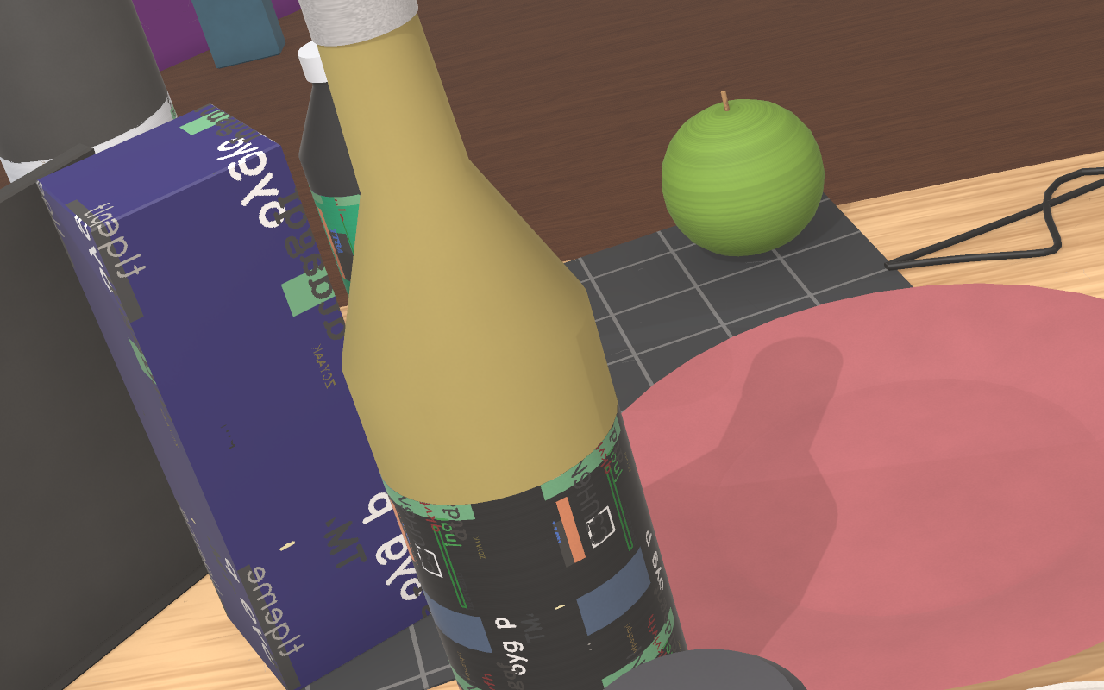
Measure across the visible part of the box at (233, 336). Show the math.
True size ≈ 22.1 cm
Edges: (144, 132), (371, 647)
Size in the image = √((371 - 144)² + (647 - 132)²) = 563 px
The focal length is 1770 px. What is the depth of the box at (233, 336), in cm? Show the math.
Distance from the camera = focal length · true size / size in the image = 1770 · 22.1 / 563 = 69.5 cm
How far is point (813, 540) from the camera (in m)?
0.692
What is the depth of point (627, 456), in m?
0.538
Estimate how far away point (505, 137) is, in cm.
327.1
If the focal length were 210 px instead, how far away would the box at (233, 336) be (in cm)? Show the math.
Distance from the camera = focal length · true size / size in the image = 210 · 22.1 / 563 = 8.2 cm
